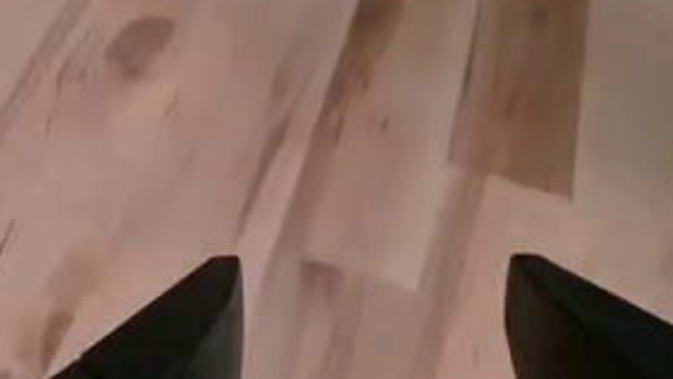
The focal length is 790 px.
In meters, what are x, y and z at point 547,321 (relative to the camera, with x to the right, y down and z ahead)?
(0.024, 0.015, 0.091)

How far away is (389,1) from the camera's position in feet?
0.97

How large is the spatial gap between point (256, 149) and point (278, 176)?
12mm

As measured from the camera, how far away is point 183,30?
27.0 centimetres

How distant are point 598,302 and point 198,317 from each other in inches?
1.76

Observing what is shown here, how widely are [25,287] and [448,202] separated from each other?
127 millimetres

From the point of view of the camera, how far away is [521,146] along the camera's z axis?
26.9 centimetres

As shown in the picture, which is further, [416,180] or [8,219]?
[416,180]

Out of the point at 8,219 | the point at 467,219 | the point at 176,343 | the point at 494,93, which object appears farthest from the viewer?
the point at 494,93

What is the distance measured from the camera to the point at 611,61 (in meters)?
0.30

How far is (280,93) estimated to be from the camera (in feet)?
0.86

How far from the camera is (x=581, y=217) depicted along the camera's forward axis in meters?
0.26

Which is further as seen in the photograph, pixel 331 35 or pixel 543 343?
pixel 331 35

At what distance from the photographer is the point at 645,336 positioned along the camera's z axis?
8.1 centimetres

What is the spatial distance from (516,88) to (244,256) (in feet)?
0.39

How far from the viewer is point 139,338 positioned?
79 millimetres

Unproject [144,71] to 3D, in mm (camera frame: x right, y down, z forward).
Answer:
(-63, -39, 257)

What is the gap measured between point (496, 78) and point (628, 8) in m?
0.08

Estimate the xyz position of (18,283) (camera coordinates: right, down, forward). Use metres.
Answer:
(-0.086, 0.025, 0.211)

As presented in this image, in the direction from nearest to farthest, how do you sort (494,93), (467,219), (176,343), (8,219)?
(176,343) → (8,219) → (467,219) → (494,93)

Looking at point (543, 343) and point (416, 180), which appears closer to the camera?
point (543, 343)

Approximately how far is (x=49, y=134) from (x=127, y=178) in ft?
0.09

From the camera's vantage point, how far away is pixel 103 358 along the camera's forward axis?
0.07 metres
